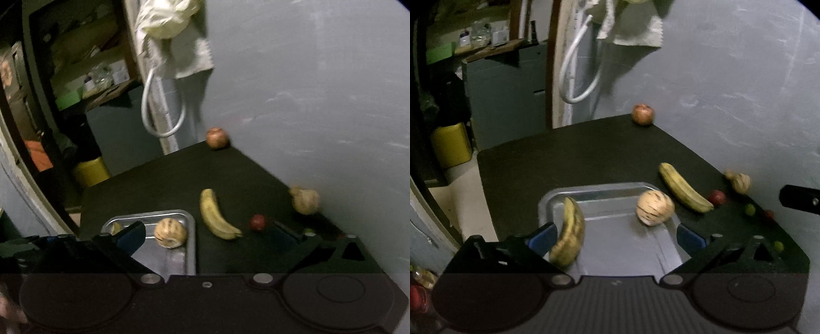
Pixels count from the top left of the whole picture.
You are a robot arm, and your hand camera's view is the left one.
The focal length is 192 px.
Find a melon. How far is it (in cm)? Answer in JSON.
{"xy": [171, 232], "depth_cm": 29.4}
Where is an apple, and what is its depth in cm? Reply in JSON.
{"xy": [217, 138], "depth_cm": 53.2}
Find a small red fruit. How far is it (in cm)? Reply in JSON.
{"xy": [259, 222], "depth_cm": 31.0}
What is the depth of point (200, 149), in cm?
57.9
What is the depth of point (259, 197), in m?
0.391
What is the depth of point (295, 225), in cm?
32.0
